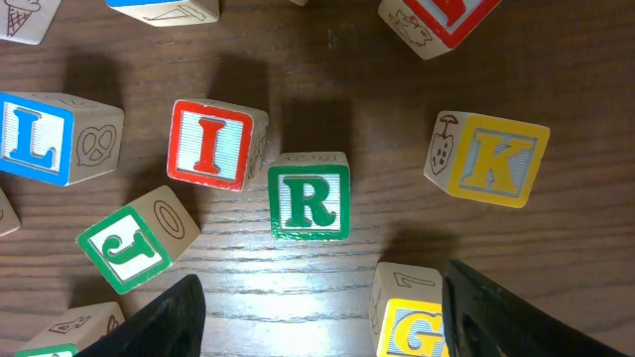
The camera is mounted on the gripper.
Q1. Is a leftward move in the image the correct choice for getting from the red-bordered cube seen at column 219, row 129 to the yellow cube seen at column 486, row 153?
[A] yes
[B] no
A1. B

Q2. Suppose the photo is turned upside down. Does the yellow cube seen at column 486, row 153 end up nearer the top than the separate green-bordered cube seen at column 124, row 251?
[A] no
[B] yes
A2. A

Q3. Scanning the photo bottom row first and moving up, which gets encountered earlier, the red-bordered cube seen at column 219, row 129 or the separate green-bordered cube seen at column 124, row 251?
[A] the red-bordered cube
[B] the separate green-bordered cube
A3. B

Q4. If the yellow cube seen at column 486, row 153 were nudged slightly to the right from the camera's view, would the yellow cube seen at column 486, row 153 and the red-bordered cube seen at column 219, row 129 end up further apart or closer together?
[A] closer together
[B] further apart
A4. B

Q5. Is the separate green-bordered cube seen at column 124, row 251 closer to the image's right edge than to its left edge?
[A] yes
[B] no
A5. B

